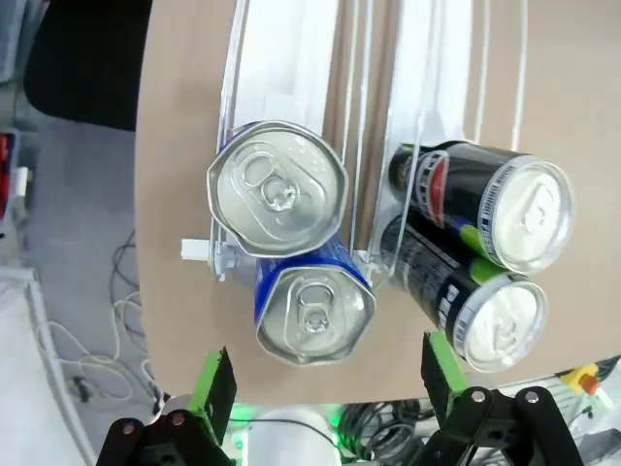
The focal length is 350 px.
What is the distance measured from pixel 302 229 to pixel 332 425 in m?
0.480

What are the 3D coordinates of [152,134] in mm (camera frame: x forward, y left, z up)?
(236, 125, 89)

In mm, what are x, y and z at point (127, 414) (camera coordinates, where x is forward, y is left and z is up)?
(1389, 910, -779)

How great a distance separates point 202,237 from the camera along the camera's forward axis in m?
0.269

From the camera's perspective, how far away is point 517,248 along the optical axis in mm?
145

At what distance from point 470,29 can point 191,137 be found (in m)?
0.247

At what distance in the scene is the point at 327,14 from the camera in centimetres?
22.2

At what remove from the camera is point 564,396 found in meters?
0.654

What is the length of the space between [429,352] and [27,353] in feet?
5.397

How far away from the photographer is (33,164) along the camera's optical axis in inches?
38.65

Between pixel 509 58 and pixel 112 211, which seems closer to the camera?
pixel 509 58

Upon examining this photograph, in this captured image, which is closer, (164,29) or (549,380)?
(164,29)

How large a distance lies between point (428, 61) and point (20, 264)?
5.180ft

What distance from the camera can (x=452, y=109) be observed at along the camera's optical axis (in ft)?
0.849

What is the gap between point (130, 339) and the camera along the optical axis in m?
1.264

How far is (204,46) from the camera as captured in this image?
220 mm

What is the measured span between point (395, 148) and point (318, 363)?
182 millimetres

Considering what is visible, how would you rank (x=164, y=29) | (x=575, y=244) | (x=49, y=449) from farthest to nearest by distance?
1. (x=49, y=449)
2. (x=575, y=244)
3. (x=164, y=29)

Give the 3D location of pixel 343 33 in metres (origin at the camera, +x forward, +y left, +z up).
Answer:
(0.230, -0.019, 0.165)

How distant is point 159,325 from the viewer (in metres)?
0.290

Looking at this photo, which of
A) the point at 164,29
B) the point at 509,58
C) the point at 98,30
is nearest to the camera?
the point at 164,29

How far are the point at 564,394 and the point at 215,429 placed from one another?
2.885 ft
